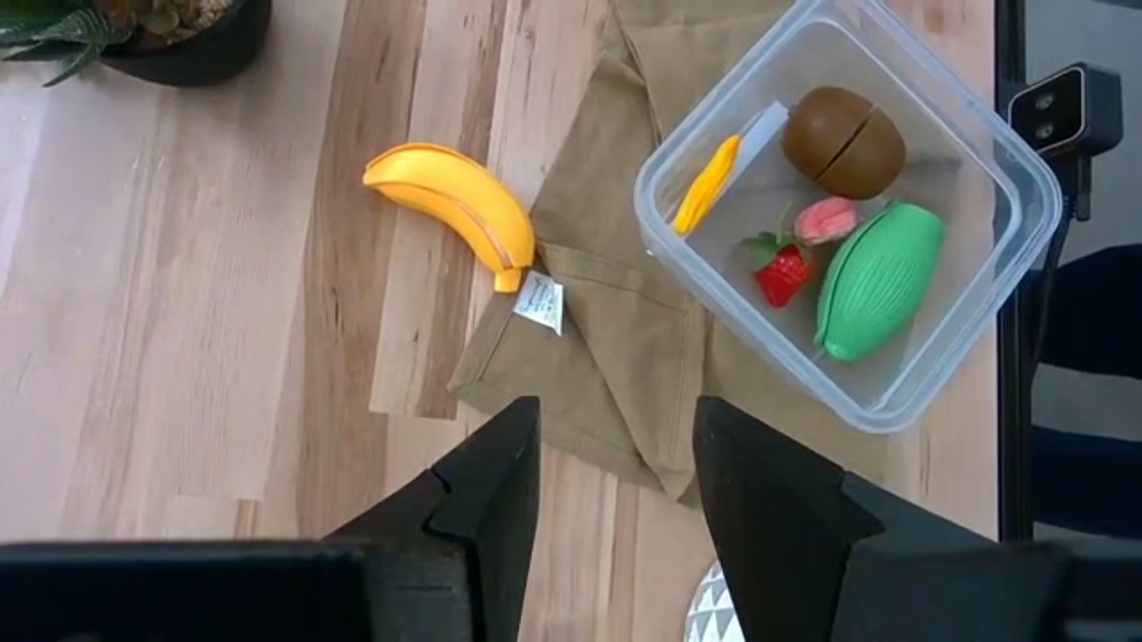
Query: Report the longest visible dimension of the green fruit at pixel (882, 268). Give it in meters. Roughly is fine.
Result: Maybe 0.09 meters.
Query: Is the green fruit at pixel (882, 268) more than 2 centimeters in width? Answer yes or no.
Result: yes
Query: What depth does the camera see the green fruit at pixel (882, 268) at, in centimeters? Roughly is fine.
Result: 30 centimeters or so.
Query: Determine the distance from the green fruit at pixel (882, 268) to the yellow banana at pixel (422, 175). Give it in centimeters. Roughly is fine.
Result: Around 24 centimeters, point to point.
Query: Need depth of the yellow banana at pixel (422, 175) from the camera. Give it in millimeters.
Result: It's 285 millimeters away.
